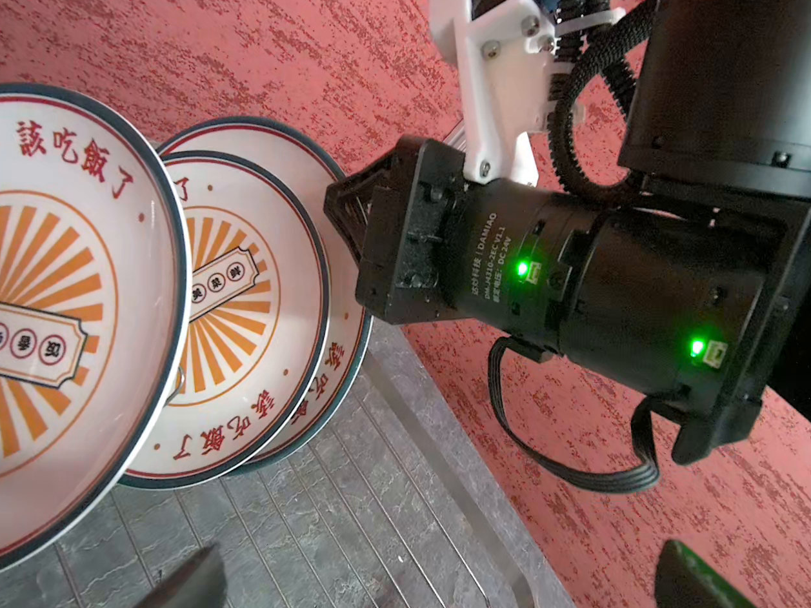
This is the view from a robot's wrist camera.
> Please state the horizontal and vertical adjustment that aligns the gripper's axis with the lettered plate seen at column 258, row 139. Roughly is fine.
You'd go 11cm left and 6cm up.
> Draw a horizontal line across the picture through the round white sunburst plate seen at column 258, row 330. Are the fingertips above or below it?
The fingertips appear below the round white sunburst plate seen at column 258, row 330 in the picture.
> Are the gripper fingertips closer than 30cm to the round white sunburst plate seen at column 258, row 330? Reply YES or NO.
YES.
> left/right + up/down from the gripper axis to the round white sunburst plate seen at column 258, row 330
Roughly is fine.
You'd move 10cm left and 3cm down.
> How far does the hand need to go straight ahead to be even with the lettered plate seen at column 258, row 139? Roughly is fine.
It's 22cm.
